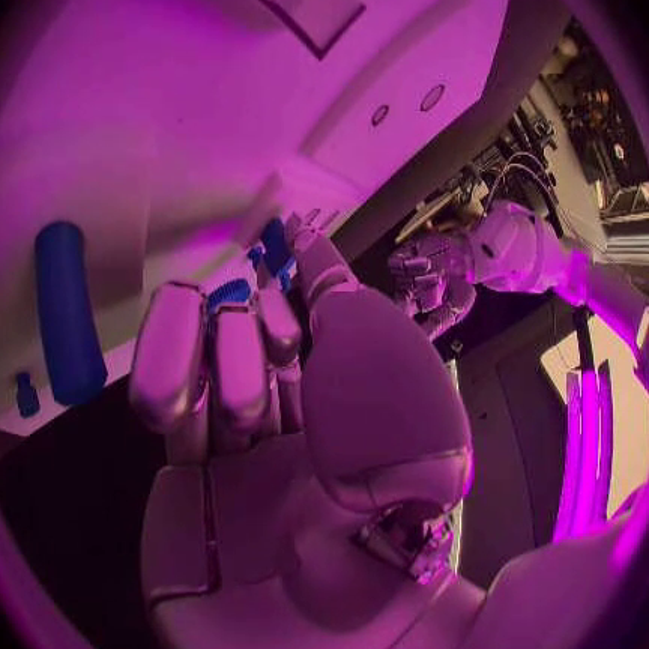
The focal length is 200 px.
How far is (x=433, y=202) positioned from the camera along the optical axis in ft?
4.37

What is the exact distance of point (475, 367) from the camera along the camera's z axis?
91.05 inches

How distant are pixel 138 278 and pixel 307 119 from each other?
4.11 inches

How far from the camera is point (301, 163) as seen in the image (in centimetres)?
9.8

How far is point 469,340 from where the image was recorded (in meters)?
2.47

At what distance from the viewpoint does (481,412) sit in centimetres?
195.2

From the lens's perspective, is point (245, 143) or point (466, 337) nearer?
point (245, 143)

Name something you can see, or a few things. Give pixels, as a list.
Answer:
- long blue cylinder [68,310]

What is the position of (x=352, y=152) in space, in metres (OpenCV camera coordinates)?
(0.019, -0.089, 0.113)

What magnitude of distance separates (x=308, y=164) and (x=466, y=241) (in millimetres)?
228

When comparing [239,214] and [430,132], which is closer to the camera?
[239,214]

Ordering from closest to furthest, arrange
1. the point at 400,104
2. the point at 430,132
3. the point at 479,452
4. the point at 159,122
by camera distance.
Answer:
the point at 159,122
the point at 400,104
the point at 430,132
the point at 479,452

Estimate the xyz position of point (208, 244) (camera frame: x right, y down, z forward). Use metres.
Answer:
(-0.069, -0.038, 0.104)

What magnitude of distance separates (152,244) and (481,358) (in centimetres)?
317.3

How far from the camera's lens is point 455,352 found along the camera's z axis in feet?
8.48

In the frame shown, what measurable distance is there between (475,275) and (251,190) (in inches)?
10.82

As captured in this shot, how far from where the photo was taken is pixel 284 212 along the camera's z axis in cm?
13.3

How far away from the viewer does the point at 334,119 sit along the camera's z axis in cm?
8.0
